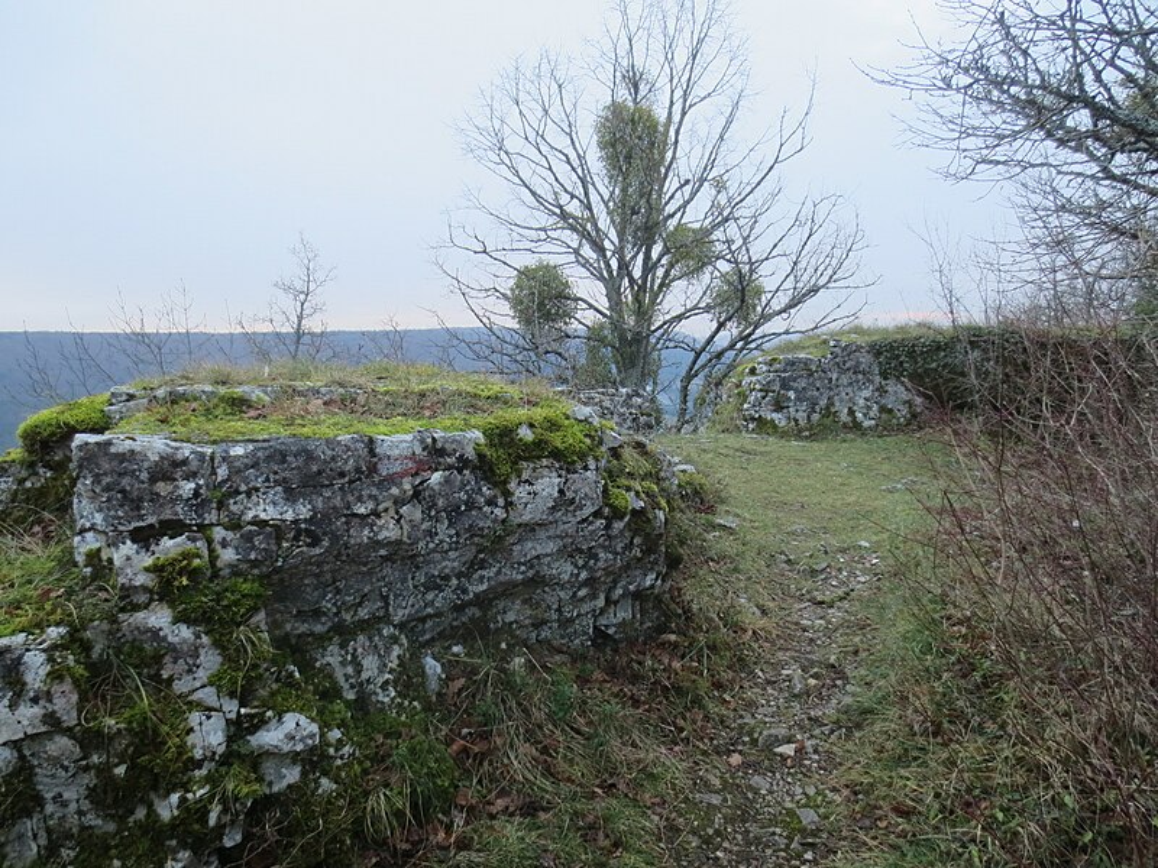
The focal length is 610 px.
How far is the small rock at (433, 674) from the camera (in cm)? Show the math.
Endpoints: (430, 654), (436, 693)
Actual size: about 20.2 cm
Size in the image = sqrt((436 - 430)^2 + (693 - 654)^2) = 39 px
Distance from the camera = focal length * actual size / size in the image = 610 * 20.2 / 39 = 315.9 cm
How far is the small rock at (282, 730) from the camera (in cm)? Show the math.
Endpoints: (246, 738), (319, 729)
Actual size: about 30.2 cm
Size in the image = sqrt((319 - 246)^2 + (738 - 729)^2) = 74 px
Distance from the camera = focal length * actual size / size in the image = 610 * 30.2 / 74 = 248.9 cm
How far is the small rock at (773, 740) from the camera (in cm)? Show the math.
Endpoints: (757, 746), (793, 734)
Actual size: about 21.8 cm
Size in the image = sqrt((793 - 757)^2 + (746 - 734)^2) = 38 px
Distance from the camera = focal length * actual size / size in the image = 610 * 21.8 / 38 = 349.9 cm
